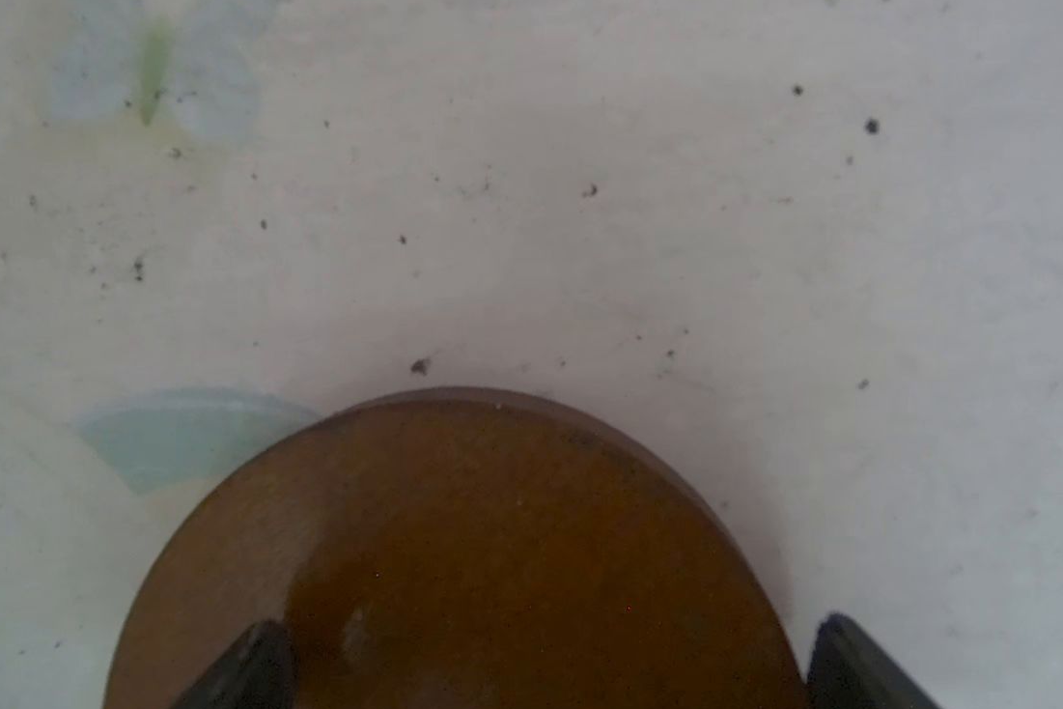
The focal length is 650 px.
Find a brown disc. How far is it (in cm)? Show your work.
Pixel: (453, 535)
Opposite edges: (120, 640), (787, 640)
Size in pixels = 787 − 120 = 667 px
Real size ≈ 9.8 cm
Distance = focal length × real size / size in pixels = 650 × 9.8 / 667 = 9.6 cm
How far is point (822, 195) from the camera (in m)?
0.10
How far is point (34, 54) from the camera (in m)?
0.11
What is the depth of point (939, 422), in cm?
10.1
